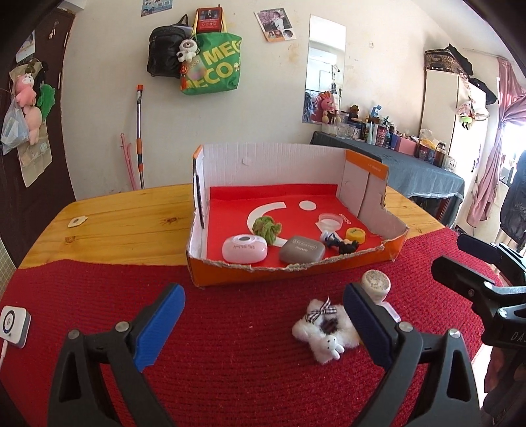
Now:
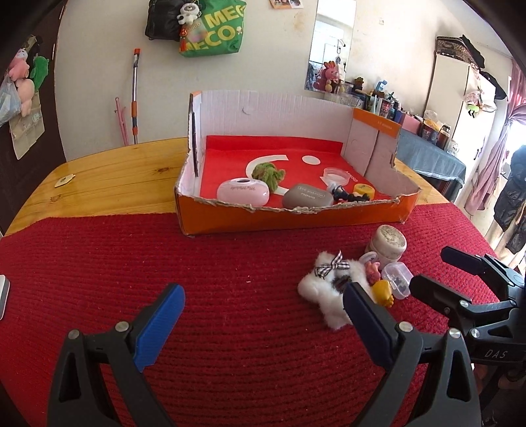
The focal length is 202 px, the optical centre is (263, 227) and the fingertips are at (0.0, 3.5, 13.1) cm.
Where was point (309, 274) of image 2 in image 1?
[301, 320]
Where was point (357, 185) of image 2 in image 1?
[349, 230]
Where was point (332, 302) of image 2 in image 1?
[320, 342]
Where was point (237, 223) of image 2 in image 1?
[240, 279]
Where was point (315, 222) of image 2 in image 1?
[308, 272]
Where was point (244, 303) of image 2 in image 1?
[248, 344]
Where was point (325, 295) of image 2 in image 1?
[314, 337]
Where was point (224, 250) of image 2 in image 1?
[230, 300]
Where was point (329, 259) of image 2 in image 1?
[319, 306]
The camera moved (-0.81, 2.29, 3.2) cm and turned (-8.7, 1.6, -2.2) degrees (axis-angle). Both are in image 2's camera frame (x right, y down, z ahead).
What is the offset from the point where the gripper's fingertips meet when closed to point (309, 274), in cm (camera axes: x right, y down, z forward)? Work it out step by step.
Match in image 1: (301, 320)
Lens distortion: too large to triangulate
Depth ≈ 14.4 cm
Right of the camera ≈ 3.4 cm
Down from the camera ≈ 3.5 cm
Offset = (right, down, depth) − fingertips = (3.4, 3.5, 14.4) − (0.0, 3.5, 13.1) = (3.4, 0.0, 1.3) cm
Between the fingers? maybe
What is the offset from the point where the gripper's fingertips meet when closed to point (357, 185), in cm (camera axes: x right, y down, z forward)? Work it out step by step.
Match in image 1: (349, 230)
Lens distortion: too large to triangulate
Depth ≈ 24.7 cm
Right of the camera ≈ 12.7 cm
Down from the camera ≈ -5.7 cm
Offset = (right, down, depth) − fingertips = (12.7, -5.7, 24.7) − (0.0, 3.5, 13.1) = (12.7, -9.2, 11.6) cm
Between the fingers? no
